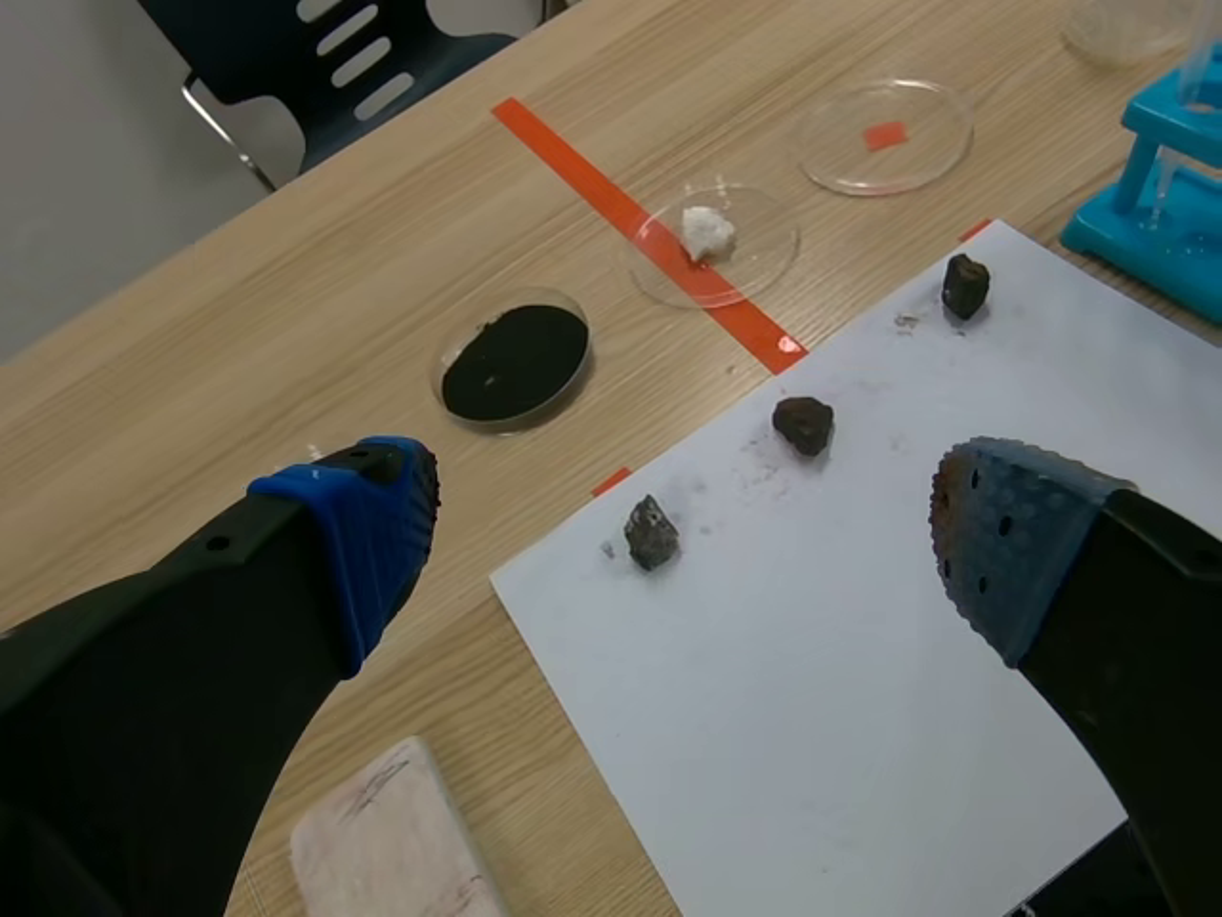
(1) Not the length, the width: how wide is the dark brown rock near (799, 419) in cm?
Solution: approximately 2.5 cm
